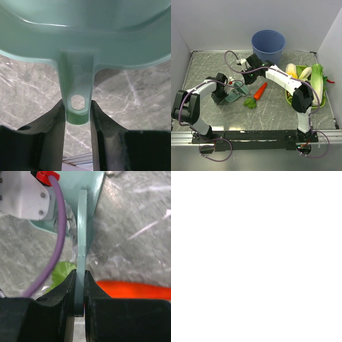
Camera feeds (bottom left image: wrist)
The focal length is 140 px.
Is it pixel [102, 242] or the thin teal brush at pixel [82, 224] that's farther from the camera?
The more distant is pixel [102, 242].

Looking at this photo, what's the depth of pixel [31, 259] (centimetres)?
About 32.2 centimetres.

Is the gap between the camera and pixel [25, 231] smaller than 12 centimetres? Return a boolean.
False

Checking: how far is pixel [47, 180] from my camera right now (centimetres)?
I'd say 14.7 centimetres.

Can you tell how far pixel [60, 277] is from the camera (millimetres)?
The camera is 285 millimetres from pixel [60, 277].

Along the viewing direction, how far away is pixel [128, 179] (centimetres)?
About 24.4 centimetres.

